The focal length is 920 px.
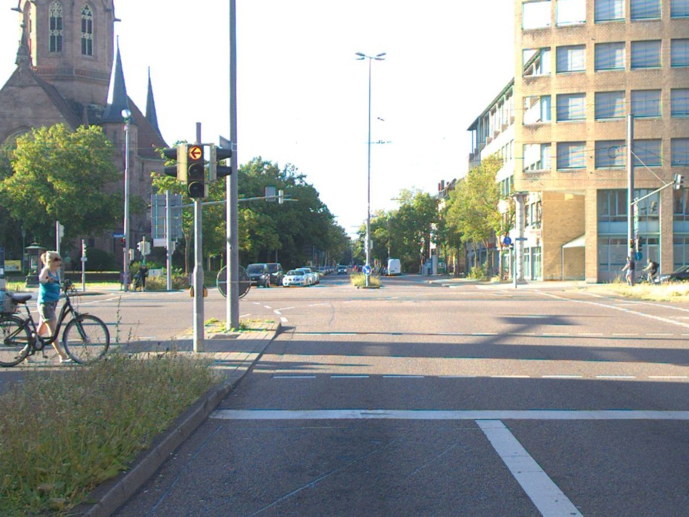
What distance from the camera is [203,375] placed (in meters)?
10.4

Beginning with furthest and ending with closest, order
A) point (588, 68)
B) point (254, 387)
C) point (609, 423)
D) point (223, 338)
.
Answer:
point (588, 68)
point (223, 338)
point (254, 387)
point (609, 423)

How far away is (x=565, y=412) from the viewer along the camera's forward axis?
922cm

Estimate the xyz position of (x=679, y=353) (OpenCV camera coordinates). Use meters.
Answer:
(5.36, 1.46, 14.50)

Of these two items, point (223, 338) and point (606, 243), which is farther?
point (606, 243)

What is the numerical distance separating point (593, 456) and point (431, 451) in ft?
4.20

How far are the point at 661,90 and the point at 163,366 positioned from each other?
64355mm

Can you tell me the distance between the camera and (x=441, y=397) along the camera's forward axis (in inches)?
405

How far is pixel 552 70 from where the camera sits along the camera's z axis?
230ft

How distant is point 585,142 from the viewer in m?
69.3

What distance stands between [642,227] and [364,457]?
65.6 m

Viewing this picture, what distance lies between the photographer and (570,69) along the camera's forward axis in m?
69.9

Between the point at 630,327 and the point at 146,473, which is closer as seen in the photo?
the point at 146,473

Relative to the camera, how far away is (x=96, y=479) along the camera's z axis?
5.85m

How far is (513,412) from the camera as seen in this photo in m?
9.26

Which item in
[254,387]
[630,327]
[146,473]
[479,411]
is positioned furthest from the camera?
[630,327]

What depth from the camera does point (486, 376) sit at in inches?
466

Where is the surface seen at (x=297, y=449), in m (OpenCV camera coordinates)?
(-0.38, 1.48, 7.52)

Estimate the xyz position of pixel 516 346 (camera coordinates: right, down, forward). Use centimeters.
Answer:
(292, 143, 1555)

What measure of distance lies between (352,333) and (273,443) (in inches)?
402

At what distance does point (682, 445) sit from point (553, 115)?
2562 inches

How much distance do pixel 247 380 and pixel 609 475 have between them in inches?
236

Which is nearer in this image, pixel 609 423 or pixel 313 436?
pixel 313 436
